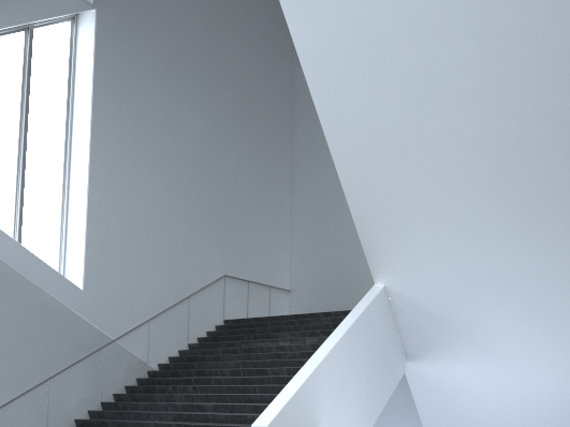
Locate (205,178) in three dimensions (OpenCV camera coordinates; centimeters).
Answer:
(-192, -83, 2305)

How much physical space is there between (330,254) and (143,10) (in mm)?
8182

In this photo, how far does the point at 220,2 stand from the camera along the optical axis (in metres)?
24.4

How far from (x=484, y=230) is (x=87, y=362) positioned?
8657 millimetres

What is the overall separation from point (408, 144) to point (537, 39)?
10.6 ft

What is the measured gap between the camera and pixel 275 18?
26880mm

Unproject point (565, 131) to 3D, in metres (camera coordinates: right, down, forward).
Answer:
(3.45, -1.01, 11.78)

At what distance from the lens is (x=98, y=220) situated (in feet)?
63.7

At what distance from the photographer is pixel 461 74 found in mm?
12234

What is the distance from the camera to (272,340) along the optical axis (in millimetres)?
19866

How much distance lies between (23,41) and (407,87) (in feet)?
29.7

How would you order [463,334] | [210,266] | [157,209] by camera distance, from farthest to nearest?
[210,266], [157,209], [463,334]

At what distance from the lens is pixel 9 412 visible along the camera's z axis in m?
16.8

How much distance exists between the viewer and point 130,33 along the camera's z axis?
20.9 m

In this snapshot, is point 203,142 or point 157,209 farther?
point 203,142

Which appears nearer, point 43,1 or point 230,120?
point 43,1

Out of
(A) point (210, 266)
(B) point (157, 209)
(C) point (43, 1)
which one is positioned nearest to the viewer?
(C) point (43, 1)

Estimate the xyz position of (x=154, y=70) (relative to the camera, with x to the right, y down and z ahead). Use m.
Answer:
(-2.94, -3.21, 21.58)

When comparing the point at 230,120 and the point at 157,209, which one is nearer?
the point at 157,209

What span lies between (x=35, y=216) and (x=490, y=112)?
9.93 metres

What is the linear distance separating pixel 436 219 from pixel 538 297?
1969 mm

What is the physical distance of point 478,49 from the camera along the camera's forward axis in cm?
1175

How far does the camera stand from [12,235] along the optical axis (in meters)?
18.1
